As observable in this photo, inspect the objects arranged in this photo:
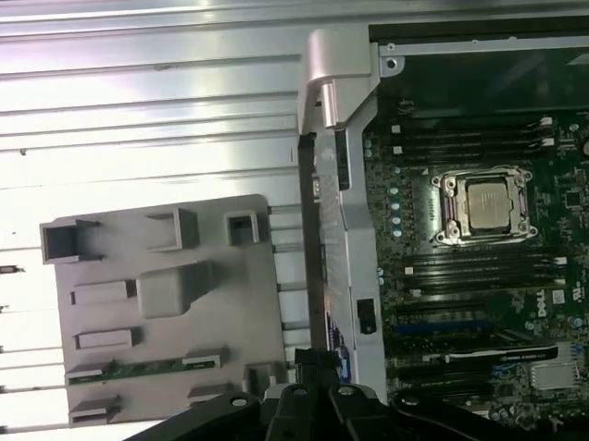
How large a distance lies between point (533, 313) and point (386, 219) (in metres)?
0.17

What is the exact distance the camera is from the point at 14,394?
36.1cm

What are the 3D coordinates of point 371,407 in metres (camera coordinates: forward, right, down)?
(0.102, 0.022, 0.053)

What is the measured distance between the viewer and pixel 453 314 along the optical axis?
1.170ft

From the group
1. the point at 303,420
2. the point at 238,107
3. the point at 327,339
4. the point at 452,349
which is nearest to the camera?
the point at 303,420

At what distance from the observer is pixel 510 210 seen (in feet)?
1.18

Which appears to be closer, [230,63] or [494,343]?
[494,343]

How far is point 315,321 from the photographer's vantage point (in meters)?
0.36

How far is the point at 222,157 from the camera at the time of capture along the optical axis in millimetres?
378

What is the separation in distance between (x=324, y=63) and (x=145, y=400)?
345 millimetres

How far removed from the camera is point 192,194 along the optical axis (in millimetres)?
375

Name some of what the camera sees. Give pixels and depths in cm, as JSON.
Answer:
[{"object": "ram", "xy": [147, 370], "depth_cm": 35.1}, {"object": "grey tray", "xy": [231, 295], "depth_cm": 36.3}, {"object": "board", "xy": [480, 267], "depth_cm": 35.9}]

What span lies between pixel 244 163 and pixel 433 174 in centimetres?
19.1

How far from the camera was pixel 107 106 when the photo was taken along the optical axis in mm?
378

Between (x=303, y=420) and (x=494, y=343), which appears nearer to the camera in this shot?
(x=303, y=420)

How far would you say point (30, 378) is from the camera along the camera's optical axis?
14.23 inches

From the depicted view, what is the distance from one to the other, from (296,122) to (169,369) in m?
0.28

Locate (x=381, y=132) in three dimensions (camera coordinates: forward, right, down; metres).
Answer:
(0.364, 0.086, -0.087)
